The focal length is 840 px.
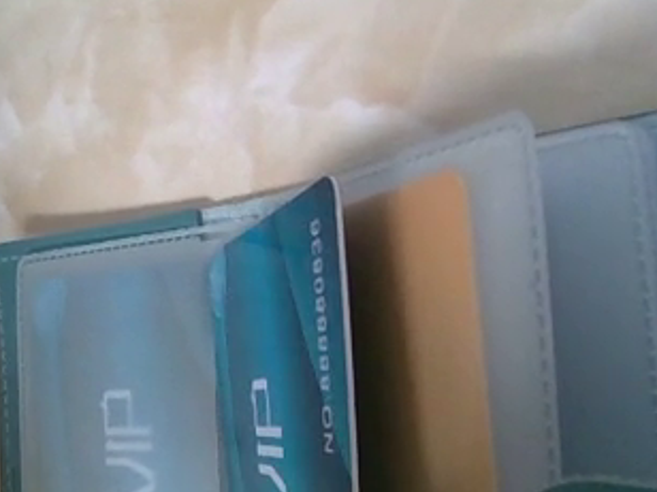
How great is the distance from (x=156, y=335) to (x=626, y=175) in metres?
0.083

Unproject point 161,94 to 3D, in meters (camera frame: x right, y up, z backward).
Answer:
(-0.031, 0.027, -0.159)

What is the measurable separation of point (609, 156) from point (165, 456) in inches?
3.39

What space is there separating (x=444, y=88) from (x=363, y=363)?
0.136 ft

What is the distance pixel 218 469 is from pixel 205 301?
0.027 metres

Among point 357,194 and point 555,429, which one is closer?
point 555,429

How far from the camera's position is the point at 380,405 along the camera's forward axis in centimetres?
10.3

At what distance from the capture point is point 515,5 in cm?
11.5

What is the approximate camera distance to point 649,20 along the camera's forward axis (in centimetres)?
10.3

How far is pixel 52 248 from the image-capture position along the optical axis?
0.159 m

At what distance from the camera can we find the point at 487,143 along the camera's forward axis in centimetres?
9.4

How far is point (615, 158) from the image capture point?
0.091m

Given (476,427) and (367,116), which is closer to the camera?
(476,427)

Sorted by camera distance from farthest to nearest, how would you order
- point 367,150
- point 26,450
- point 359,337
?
point 26,450 → point 367,150 → point 359,337

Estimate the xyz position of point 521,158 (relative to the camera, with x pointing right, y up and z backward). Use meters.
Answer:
(0.021, 0.009, -0.091)

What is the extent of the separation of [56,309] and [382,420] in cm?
7.9

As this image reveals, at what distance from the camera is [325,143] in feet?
0.438

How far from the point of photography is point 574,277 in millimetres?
90

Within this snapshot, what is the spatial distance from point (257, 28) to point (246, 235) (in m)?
0.041

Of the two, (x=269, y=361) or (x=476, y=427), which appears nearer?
(x=476, y=427)

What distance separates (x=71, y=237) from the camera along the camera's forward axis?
15.7 centimetres

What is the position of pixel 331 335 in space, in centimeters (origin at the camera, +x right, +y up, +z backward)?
(0.0, -1.1, -9.9)

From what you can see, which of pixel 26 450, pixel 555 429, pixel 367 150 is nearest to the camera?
pixel 555 429
